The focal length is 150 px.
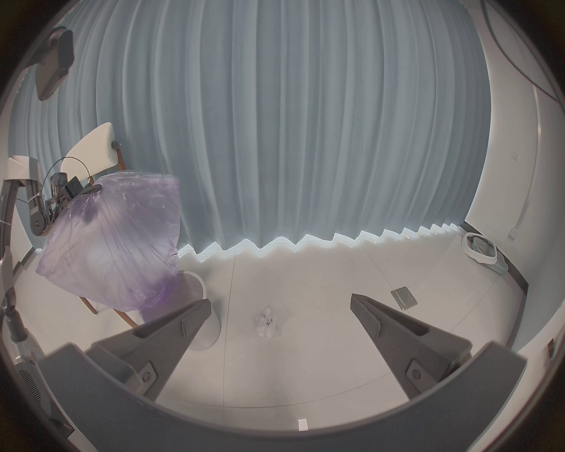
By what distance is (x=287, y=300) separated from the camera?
2.053 feet

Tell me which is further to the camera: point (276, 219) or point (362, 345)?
point (276, 219)

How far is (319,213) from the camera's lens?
856mm

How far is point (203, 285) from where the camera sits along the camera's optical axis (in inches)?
16.39

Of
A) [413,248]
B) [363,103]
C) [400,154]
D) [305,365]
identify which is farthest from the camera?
[413,248]

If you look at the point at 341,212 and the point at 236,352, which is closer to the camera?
the point at 236,352

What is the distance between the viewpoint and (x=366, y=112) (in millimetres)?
555

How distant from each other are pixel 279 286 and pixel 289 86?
888 mm

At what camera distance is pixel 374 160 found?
67.5 cm

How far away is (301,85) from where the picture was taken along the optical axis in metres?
0.482

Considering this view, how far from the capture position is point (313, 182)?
75.8 cm

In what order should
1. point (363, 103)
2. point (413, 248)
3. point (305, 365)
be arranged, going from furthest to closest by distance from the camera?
1. point (413, 248)
2. point (363, 103)
3. point (305, 365)

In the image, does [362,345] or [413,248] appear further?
[413,248]

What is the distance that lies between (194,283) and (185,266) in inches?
16.07

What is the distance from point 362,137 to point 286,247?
73.1cm

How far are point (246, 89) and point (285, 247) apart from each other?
82.0cm

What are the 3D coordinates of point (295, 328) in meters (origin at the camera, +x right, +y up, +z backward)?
(0.052, -0.392, -0.518)

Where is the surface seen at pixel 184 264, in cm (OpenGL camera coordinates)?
(-57.8, -22.2, -79.1)

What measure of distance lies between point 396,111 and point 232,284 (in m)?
1.197

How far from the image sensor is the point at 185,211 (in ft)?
2.263

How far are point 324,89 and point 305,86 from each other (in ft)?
0.325

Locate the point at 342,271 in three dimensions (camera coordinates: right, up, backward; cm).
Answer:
(31.7, -23.3, -74.9)

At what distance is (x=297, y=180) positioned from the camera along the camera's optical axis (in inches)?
27.90
